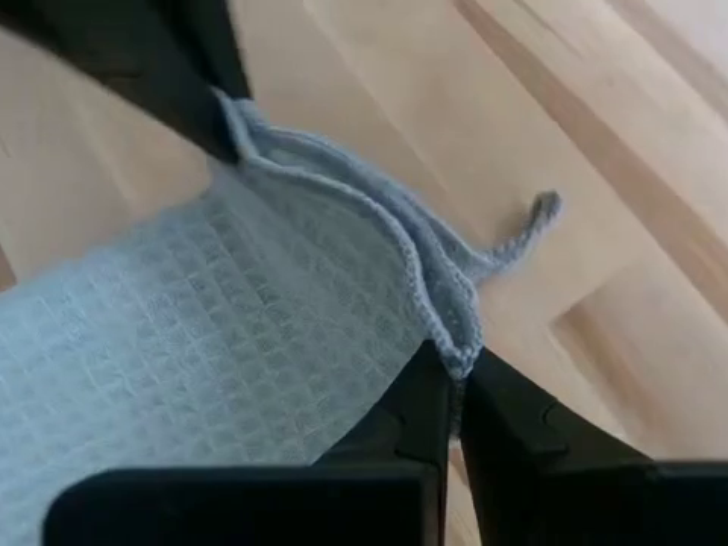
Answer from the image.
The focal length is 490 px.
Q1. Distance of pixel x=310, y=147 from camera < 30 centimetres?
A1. yep

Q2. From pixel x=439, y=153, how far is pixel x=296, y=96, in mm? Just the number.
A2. 52

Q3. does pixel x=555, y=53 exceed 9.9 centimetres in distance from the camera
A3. yep

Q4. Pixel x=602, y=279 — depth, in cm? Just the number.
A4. 14.0

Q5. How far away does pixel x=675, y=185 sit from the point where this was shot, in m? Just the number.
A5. 0.143

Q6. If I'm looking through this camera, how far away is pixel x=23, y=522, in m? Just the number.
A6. 0.140

